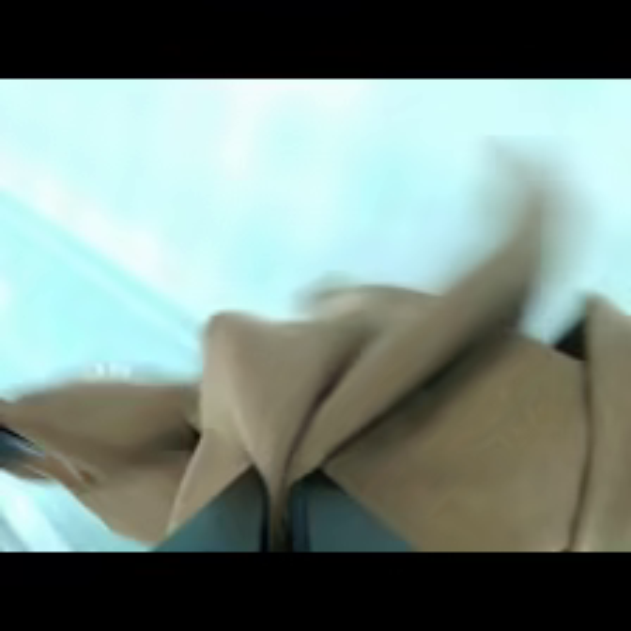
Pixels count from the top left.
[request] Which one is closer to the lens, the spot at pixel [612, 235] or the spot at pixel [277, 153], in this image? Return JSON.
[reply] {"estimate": "spot at pixel [612, 235]"}
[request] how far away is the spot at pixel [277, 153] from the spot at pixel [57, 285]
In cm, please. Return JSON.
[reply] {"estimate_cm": 29.4}
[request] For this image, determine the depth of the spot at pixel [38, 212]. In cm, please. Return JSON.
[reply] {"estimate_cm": 63.6}
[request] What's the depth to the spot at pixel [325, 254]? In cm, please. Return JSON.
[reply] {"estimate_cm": 41.7}
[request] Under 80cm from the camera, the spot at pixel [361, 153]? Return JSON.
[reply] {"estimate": true}
